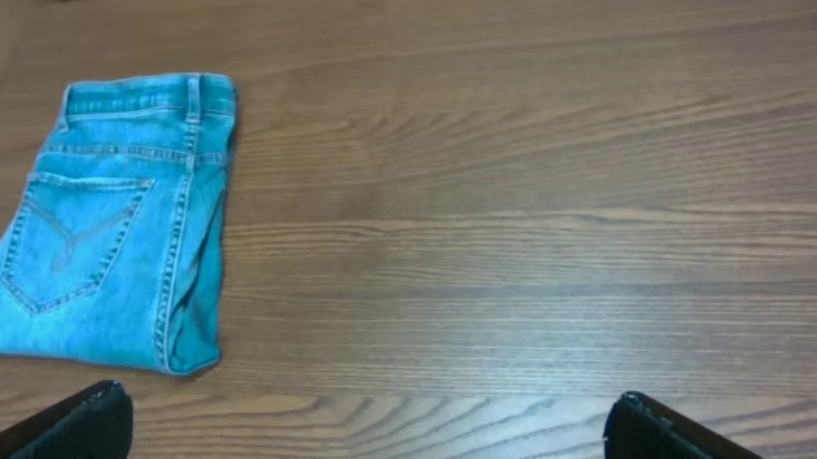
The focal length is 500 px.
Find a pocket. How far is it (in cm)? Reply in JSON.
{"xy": [78, 214], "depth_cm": 49.2}
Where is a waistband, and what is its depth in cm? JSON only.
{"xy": [197, 93], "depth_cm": 49.4}
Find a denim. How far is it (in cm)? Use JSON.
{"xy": [98, 291], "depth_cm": 44.0}
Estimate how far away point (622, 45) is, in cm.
52.8
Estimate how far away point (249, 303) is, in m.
0.450
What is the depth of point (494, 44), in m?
0.555
